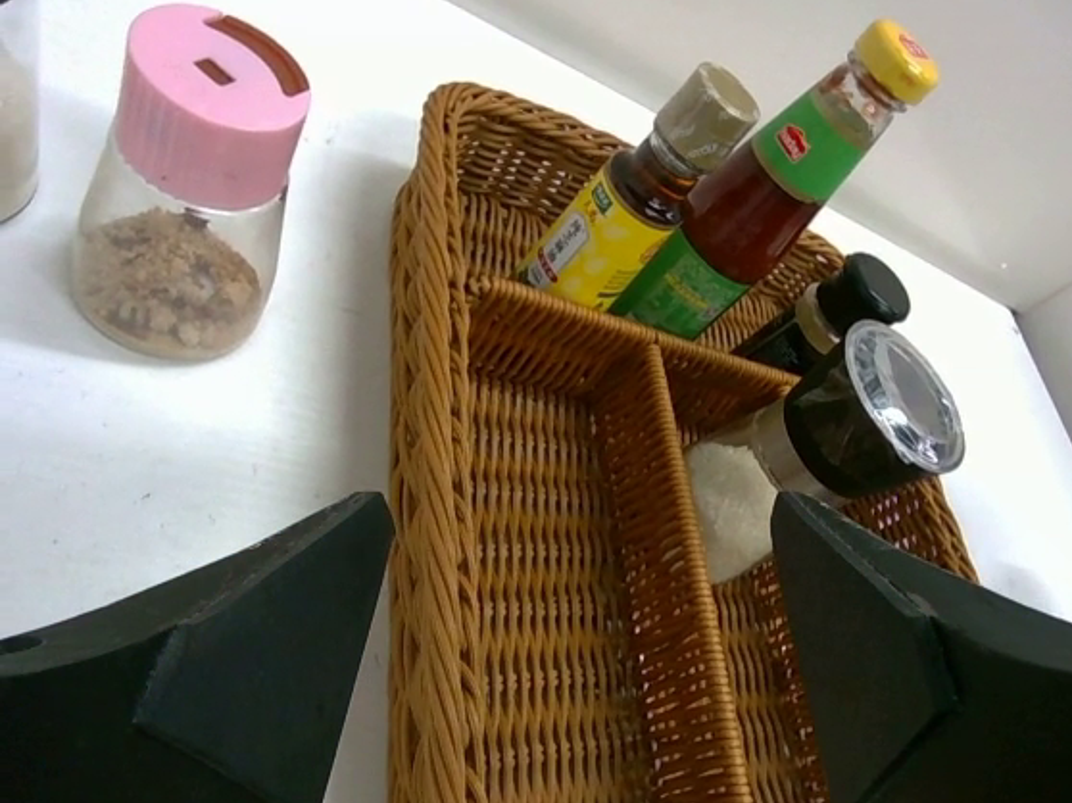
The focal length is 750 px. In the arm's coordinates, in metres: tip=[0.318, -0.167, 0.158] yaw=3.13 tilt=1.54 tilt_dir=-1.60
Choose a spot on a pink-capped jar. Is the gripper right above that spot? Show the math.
Pink-capped jar: at (177, 243)
Spot straight below the gripper: (344, 692)
Error right in the picture ≈ -0.093 m
Error up in the picture ≈ 0.103 m
Picture right, in the arm's axes = (cos(yaw), sin(yaw)) = (cos(3.13), sin(3.13)) = (-1.000, 0.012)
Picture up, in the arm's axes = (-sin(yaw), cos(yaw)) = (-0.012, -1.000)
Move = error right · picture right + error up · picture up = -0.093 · (-1.000, 0.012) + 0.103 · (-0.012, -1.000) = (0.092, -0.104) m
New position = tip + move = (0.318, -0.167) + (0.092, -0.104) = (0.410, -0.271) m
Distance to move = √(0.092² + (-0.104)²) = 0.139 m
Lined up (within 0.02 m)? 0.139 ≥ 0.02, so no
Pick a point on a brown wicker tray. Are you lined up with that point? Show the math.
Brown wicker tray: at (600, 713)
Spot straight below the gripper: (344, 692)
Error right in the picture ≈ 0.095 m
Error up in the picture ≈ 0.007 m (as if seen from straight overhead; perspective puts the point's pixel below the landing spot)
Picture right, in the arm's axes = (cos(yaw), sin(yaw)) = (cos(3.13), sin(3.13)) = (-1.000, 0.012)
Picture up, in the arm's axes = (-sin(yaw), cos(yaw)) = (-0.012, -1.000)
Move = error right · picture right + error up · picture up = 0.095 · (-1.000, 0.012) + 0.007 · (-0.012, -1.000) = (-0.095, -0.006) m
New position = tip + move = (0.318, -0.167) + (-0.095, -0.006) = (0.223, -0.173) m
Distance to move = √((-0.095)² + (-0.006)²) = 0.095 m
Lined up (within 0.02 m)? 0.095 ≥ 0.02, so no
